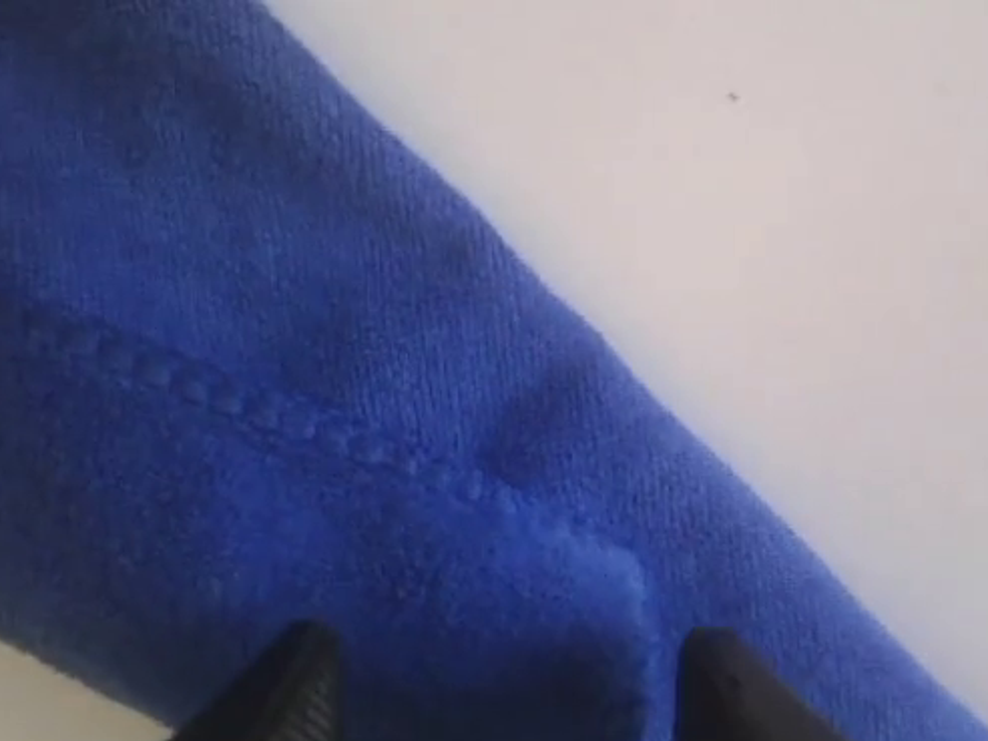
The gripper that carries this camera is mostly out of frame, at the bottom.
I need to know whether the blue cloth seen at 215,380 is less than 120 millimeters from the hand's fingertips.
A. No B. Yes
B
